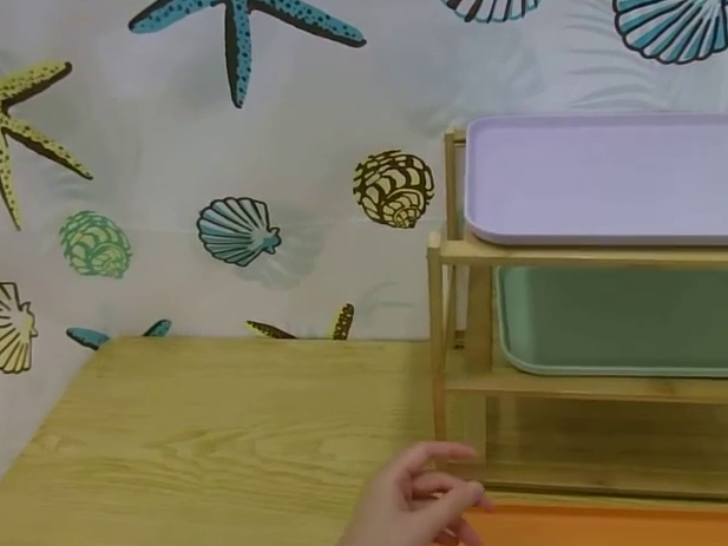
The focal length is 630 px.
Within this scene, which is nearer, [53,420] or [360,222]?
[360,222]

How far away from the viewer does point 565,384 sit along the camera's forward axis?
18.95 inches

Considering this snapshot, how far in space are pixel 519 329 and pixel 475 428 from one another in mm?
143

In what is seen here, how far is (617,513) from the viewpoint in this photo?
512 mm

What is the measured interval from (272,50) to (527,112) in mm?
230

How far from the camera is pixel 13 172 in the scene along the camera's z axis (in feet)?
2.085

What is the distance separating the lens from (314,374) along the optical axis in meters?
0.734

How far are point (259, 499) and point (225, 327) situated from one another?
0.266m

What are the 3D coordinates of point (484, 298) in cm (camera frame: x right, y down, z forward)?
(11.4, 2.7, 58.1)

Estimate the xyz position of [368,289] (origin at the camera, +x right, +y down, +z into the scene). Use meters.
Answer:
(0.006, 0.022, 0.736)

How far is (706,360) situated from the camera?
481mm

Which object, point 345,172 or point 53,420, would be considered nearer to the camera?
point 345,172

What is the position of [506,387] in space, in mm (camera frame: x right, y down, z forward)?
(113, 100, 487)

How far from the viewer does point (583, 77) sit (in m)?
0.535

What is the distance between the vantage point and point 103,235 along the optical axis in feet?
2.416

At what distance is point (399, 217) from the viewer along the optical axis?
0.665 metres

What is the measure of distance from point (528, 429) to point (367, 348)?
0.768ft

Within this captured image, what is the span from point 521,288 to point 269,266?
291mm

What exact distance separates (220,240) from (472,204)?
340mm

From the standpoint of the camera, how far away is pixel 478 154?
506mm
